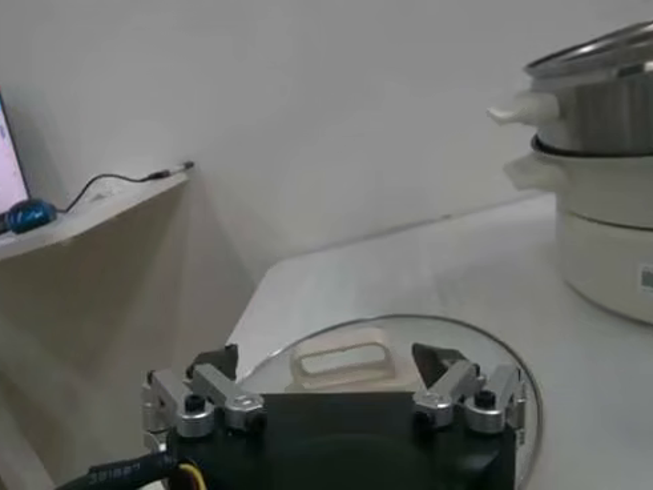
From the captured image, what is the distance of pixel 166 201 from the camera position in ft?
2.589

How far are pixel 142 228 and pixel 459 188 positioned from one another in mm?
575

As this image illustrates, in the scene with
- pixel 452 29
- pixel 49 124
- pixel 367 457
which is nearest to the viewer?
pixel 367 457

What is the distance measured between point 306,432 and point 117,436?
3.381 ft

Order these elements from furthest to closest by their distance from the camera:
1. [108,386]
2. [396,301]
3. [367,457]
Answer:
1. [108,386]
2. [396,301]
3. [367,457]

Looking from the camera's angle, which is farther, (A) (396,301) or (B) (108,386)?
(B) (108,386)

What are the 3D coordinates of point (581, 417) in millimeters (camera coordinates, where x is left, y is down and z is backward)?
(-171, 115, -301)

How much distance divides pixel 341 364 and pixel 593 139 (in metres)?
0.260

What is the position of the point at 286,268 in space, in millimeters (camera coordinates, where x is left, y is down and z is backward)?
(72, 41, -774)

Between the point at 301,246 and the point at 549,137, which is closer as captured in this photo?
the point at 549,137

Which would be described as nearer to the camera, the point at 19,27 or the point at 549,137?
the point at 549,137

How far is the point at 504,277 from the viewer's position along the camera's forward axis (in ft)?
1.690

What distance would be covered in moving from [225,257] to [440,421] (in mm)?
709

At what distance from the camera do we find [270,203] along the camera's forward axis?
782 mm

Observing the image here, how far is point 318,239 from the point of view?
799mm

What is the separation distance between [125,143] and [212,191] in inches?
6.87

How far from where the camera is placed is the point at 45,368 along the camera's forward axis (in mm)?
929

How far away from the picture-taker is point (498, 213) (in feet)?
2.365

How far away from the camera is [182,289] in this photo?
848 mm

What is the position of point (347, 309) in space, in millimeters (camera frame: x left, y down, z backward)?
(-26, 81, -557)

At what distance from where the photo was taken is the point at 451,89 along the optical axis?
700mm

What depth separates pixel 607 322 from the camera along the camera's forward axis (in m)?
0.384

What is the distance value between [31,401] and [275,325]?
2.545 ft
